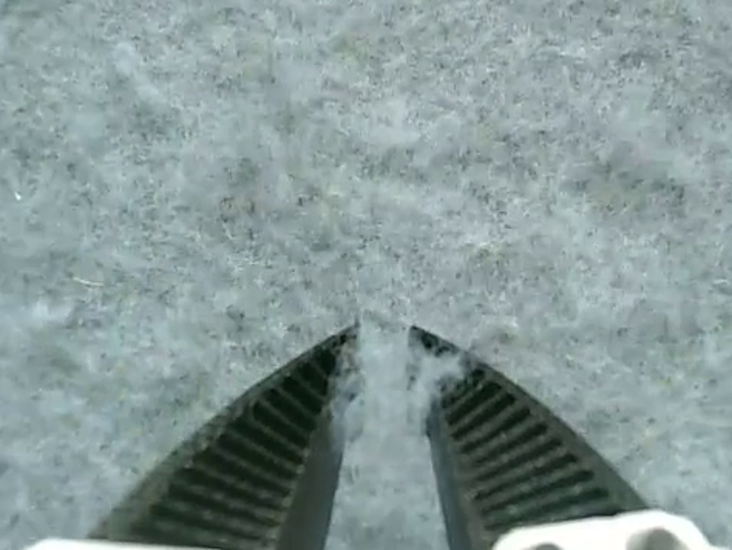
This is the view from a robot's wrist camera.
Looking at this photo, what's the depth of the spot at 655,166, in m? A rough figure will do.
Maybe 0.17 metres.
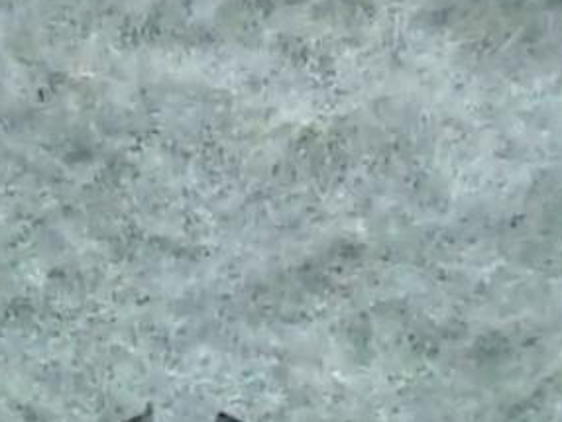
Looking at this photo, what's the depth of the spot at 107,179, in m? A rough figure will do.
Maybe 0.14 metres.
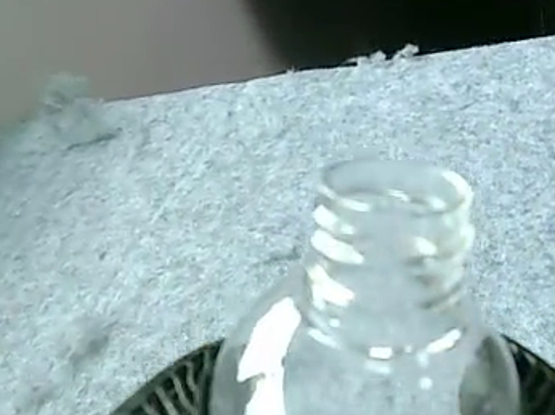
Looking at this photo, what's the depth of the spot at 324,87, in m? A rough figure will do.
Maybe 0.42 metres.
